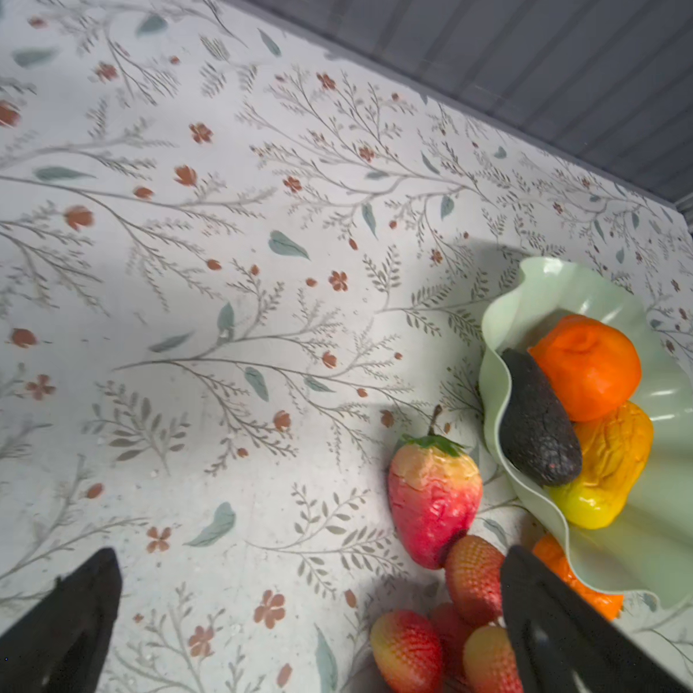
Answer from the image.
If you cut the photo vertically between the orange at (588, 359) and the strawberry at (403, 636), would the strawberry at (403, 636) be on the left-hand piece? yes
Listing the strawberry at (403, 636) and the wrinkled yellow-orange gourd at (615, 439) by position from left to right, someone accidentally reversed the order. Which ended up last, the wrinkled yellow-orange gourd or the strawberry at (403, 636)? the strawberry
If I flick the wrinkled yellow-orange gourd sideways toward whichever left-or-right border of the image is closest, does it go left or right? right
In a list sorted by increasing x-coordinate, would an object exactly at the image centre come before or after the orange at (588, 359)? before
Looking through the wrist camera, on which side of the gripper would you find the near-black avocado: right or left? right
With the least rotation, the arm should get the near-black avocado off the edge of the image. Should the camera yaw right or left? left
